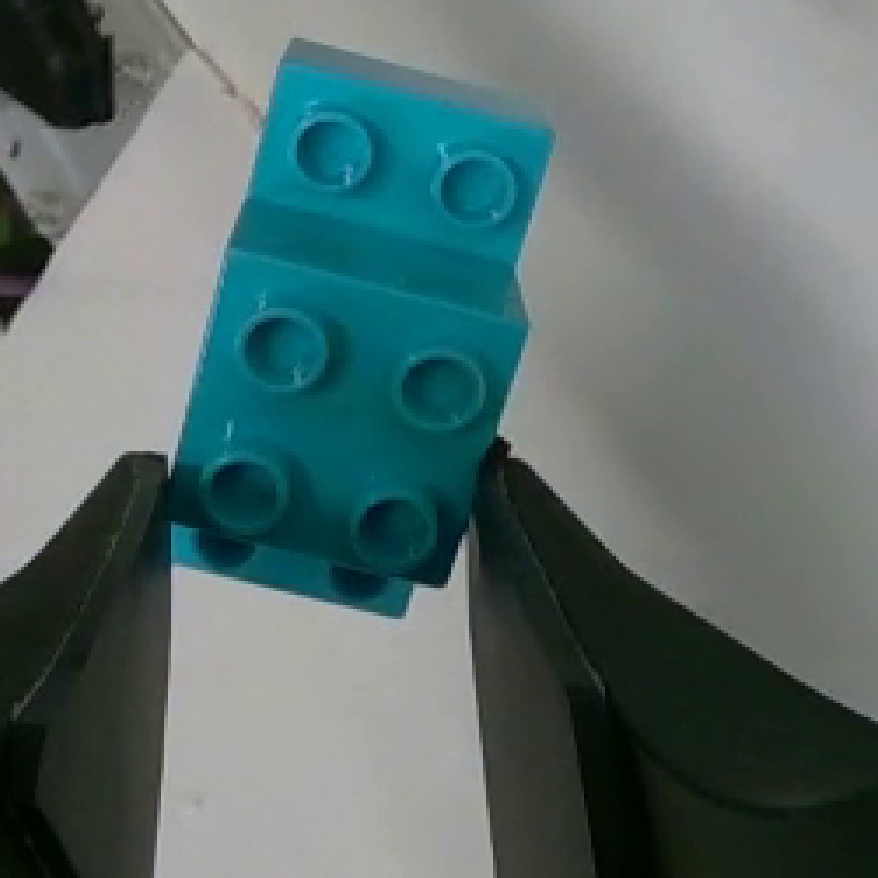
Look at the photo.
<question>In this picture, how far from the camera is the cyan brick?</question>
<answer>137 millimetres</answer>
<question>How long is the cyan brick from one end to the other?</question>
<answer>58 millimetres</answer>
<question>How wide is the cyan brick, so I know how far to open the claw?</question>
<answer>31 millimetres</answer>
